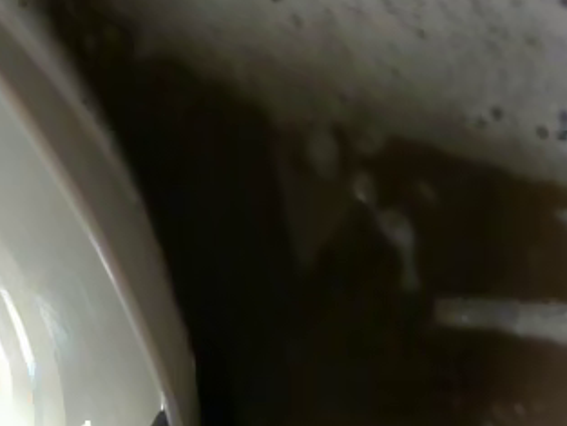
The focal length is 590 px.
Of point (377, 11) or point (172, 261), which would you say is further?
point (172, 261)

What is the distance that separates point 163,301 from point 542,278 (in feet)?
0.17

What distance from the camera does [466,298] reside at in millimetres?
74

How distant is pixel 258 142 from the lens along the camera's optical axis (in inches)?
3.01

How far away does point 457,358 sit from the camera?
3.02 inches

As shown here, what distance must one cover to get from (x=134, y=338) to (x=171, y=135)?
0.120 ft

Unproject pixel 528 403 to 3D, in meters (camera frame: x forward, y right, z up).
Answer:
(0.075, 0.029, -0.023)

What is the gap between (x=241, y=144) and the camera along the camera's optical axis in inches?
3.04

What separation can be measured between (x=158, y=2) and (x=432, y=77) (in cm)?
3.5

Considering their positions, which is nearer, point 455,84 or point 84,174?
point 455,84

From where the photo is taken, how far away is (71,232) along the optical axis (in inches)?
3.71

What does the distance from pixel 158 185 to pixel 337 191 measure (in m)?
0.03

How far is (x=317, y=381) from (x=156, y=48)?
2.03 inches

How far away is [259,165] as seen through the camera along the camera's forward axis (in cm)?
7.7

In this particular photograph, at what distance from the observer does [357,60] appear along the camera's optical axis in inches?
2.71

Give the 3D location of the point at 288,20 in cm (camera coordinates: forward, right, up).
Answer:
(7.0, 0.0, 2.2)

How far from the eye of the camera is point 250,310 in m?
0.09

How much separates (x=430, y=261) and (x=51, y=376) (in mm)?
76

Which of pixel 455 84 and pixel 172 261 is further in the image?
pixel 172 261

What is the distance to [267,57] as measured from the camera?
0.07m

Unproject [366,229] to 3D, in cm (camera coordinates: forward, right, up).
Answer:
(7.5, 1.0, -0.2)
